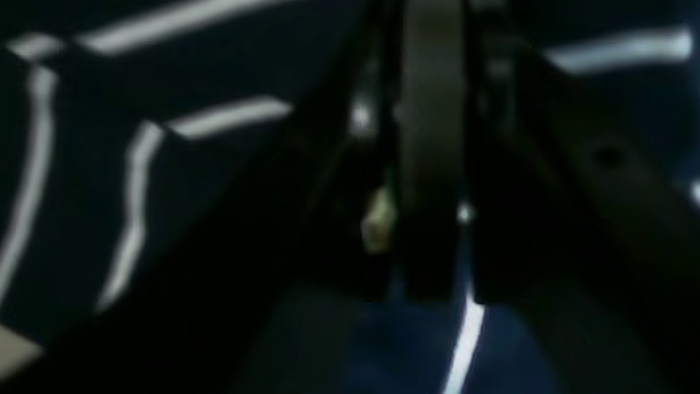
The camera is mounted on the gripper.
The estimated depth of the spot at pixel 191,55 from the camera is 16.2 cm.
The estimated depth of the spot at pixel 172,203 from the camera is 18.0 cm.
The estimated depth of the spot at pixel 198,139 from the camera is 17.0 cm.
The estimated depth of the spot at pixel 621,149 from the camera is 7.8 cm.
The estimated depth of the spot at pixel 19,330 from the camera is 21.2 cm.
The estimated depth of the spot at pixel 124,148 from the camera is 17.8 cm.
